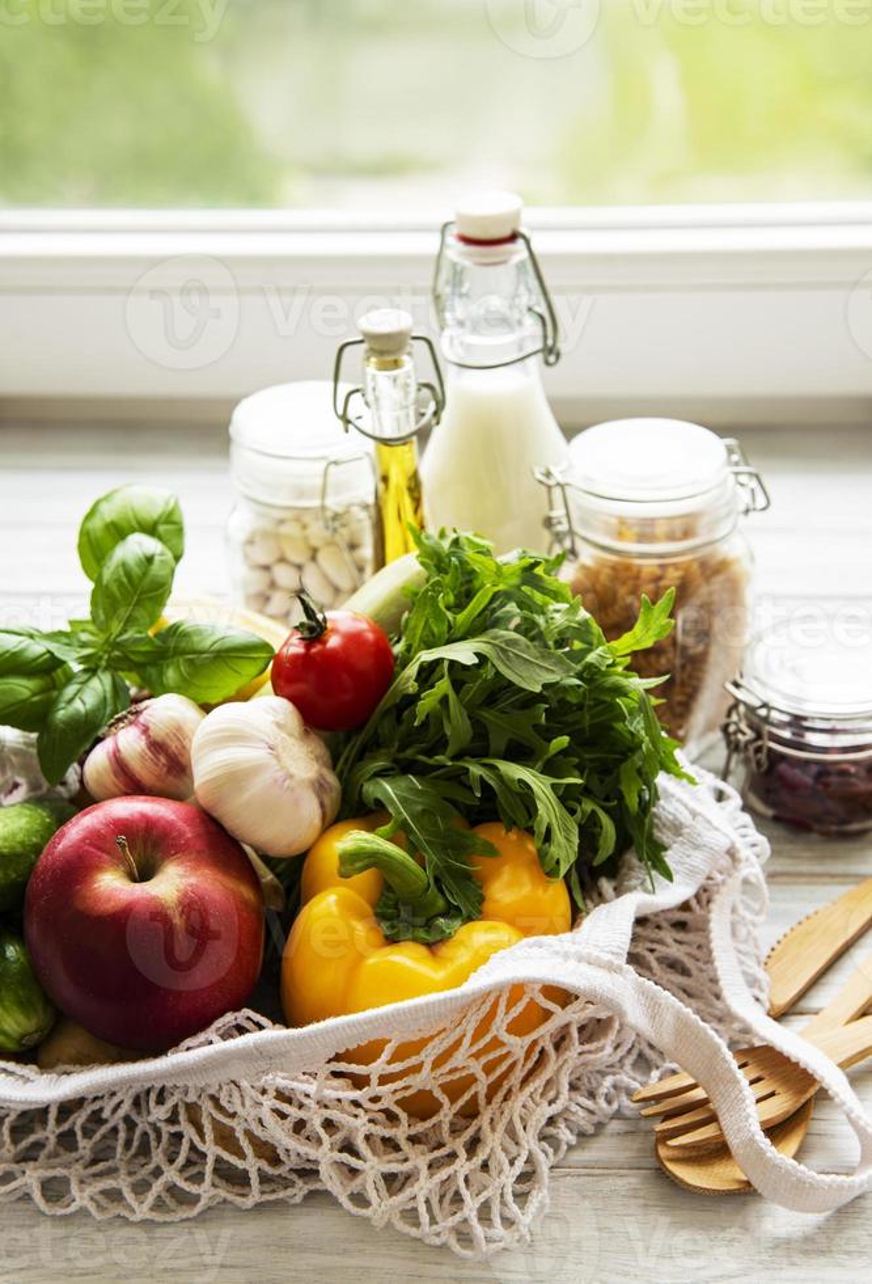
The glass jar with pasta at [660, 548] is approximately 9 cm in width.
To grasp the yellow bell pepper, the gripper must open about 11 cm.
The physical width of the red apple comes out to 9 cm.
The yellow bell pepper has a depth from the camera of 86 cm.
